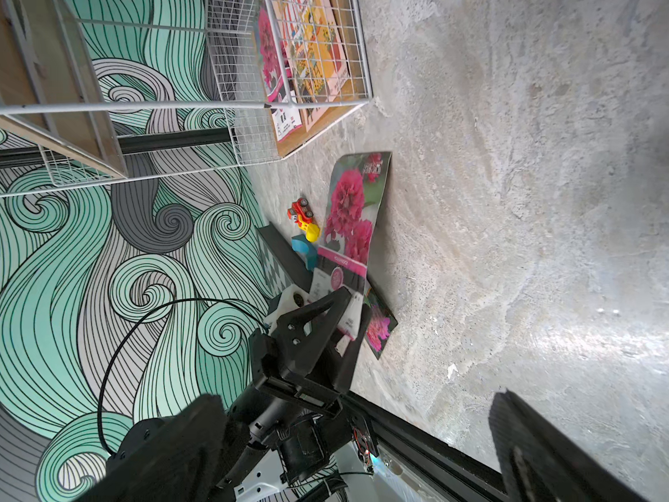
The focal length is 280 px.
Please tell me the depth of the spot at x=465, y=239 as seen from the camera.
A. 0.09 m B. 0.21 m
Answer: B
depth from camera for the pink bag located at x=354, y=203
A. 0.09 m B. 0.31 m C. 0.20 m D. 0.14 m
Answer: B
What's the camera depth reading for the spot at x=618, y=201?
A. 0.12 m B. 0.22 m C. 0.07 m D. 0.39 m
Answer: A
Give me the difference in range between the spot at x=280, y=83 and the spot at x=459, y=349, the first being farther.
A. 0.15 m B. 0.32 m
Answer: A
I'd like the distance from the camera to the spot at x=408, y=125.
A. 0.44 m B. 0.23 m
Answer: B
